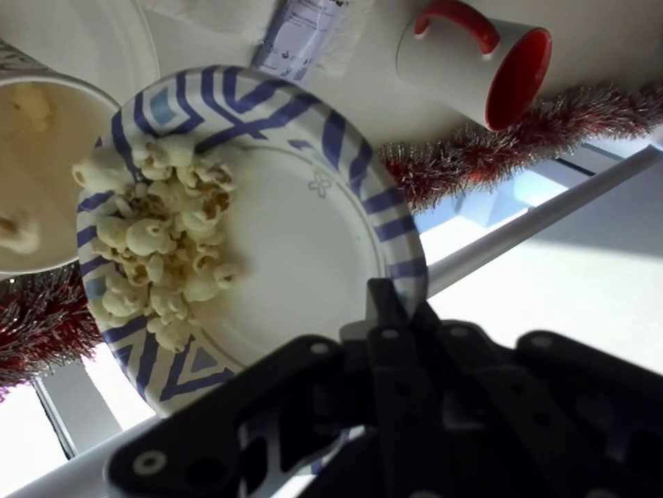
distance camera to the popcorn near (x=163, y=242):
8 inches
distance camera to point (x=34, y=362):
13 inches
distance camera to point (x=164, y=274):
8 inches
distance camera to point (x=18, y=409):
20 inches
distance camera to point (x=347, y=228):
7 inches
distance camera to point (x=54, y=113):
10 inches
